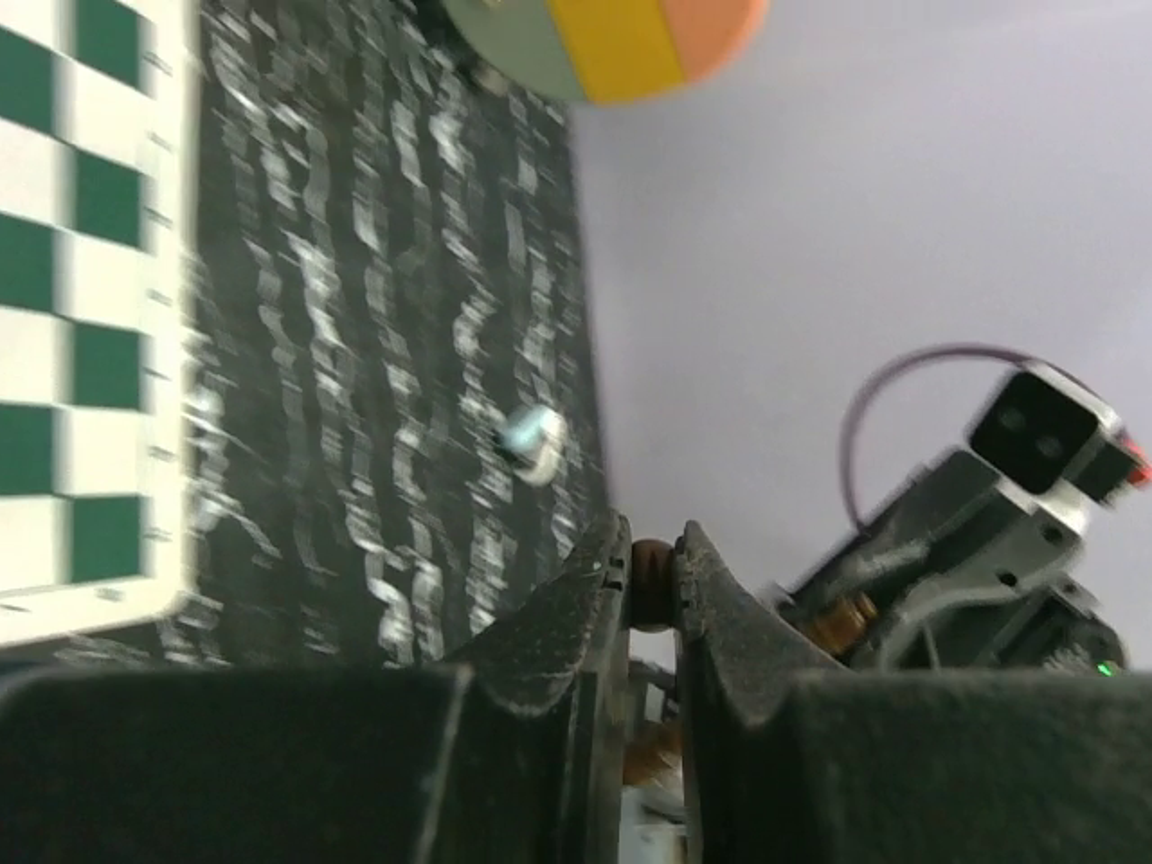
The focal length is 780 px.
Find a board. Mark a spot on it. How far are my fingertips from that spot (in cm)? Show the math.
Where the fingertips would meet: pixel (650, 532), depth ≈ 14.9 cm
Board: pixel (605, 53), depth ≈ 57.2 cm
Ahead = object depth - fingertip depth = 57.2 - 14.9 = 42.3 cm
Right of the fingertips ≈ -4.0 cm
Down from the fingertips ≈ -30.3 cm
Total distance = √(ahead² + right² + down²) = √(42.3² + (-4.0)² + (-30.3)²) = 52.2 cm
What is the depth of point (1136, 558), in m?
0.746
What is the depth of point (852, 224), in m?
0.766
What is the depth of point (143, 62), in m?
0.357
